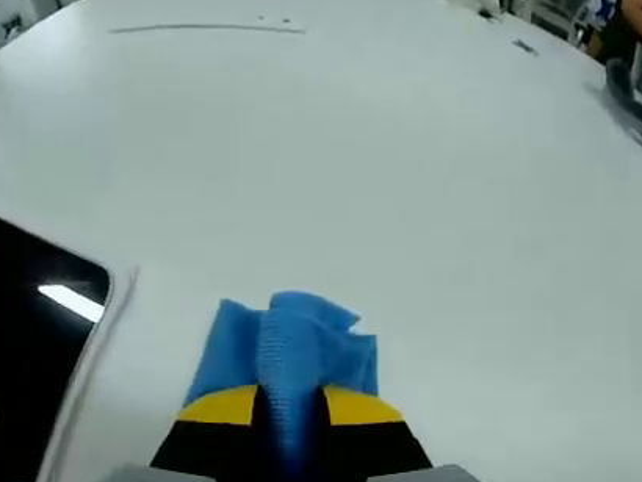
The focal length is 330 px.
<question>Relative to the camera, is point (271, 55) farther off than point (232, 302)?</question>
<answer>Yes.</answer>
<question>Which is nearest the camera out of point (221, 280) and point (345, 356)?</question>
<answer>point (345, 356)</answer>
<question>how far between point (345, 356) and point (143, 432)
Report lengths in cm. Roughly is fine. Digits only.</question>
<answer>9</answer>
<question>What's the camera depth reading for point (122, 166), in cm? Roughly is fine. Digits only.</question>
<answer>18</answer>
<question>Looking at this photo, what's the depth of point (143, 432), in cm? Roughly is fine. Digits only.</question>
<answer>10</answer>
